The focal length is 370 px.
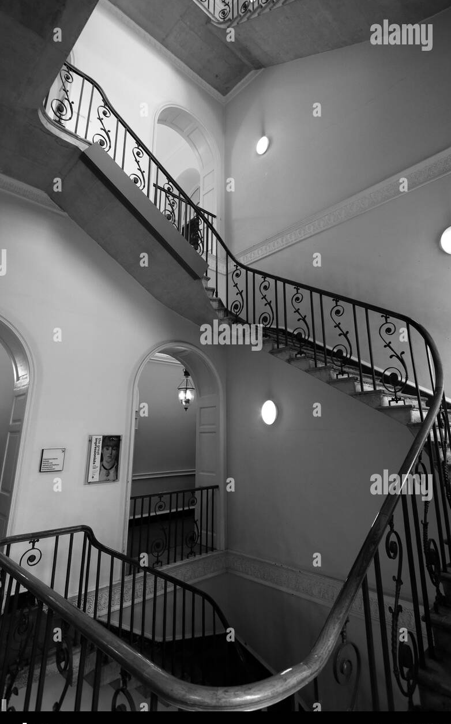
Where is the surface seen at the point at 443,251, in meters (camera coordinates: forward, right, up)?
(4.78, 2.84, 1.43)

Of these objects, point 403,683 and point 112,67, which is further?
point 112,67

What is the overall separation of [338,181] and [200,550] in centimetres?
655

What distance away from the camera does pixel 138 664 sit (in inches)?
53.3

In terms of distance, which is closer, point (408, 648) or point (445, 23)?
point (408, 648)

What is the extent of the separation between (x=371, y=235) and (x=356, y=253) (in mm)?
324

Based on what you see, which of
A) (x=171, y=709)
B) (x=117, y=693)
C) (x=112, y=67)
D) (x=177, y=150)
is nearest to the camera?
(x=117, y=693)

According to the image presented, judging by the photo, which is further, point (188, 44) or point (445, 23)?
point (188, 44)

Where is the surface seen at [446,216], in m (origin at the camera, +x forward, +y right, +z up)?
(4.82, 2.90, 1.91)

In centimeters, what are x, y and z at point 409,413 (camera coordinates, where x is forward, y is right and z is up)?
(339, 169, -48)

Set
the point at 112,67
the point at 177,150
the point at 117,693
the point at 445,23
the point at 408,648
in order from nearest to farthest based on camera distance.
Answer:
1. the point at 117,693
2. the point at 408,648
3. the point at 445,23
4. the point at 112,67
5. the point at 177,150

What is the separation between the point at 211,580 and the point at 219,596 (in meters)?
0.28

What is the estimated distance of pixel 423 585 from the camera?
2.02 m

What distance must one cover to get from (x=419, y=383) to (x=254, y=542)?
3.41 m

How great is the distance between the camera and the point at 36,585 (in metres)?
1.99

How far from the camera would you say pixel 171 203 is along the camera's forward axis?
5664mm

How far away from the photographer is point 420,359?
15.7 feet

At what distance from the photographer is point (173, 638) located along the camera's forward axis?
11.3 ft

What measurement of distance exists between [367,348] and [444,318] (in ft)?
3.53

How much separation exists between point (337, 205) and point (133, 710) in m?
6.52

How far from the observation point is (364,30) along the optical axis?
6147 mm

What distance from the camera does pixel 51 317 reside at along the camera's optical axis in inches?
186

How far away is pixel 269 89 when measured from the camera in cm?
780
